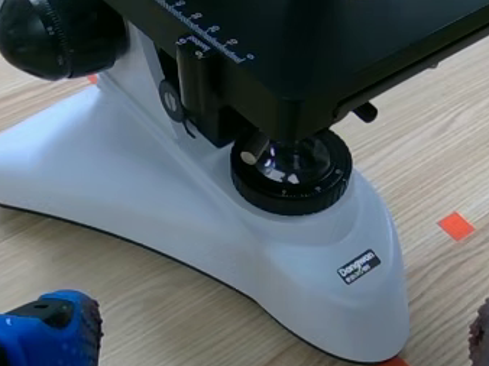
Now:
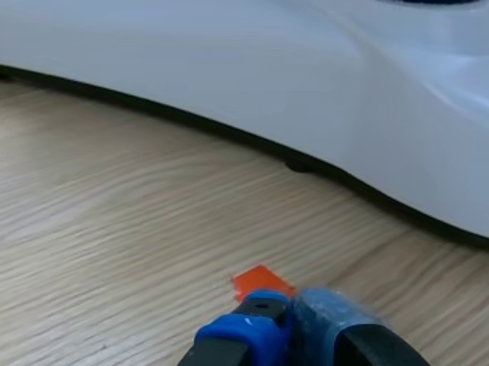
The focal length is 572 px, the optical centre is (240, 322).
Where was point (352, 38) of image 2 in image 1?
[246, 236]
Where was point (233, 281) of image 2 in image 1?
out of view
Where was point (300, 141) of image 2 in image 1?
[225, 281]
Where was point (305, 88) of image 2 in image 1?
[223, 257]
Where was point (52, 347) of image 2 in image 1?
out of view
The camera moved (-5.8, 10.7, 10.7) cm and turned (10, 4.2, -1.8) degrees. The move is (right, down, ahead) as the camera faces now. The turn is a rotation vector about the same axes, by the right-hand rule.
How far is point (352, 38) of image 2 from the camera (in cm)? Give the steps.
In image 1: (246, 236)
Lens distortion: small
With the camera's turn undone = (246, 236) rotated by (-10, -4.2, 1.8) degrees = (205, 336)
Parallax in y = 336 − 38 = 298 px
Pixels from centre = 336 − 322 = 14 px
Depth = (focal length × move down − pixels from centre × move ahead) ÷ parallax = (572 × 10.7 − 14 × 10.7) ÷ 298 = (6120.4 − 149.8) ÷ 298 = 5970.6 ÷ 298 = 20.0 cm
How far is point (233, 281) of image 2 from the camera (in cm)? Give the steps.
In image 1: out of view, so can't triangulate
Depth ≈ 19.9 cm
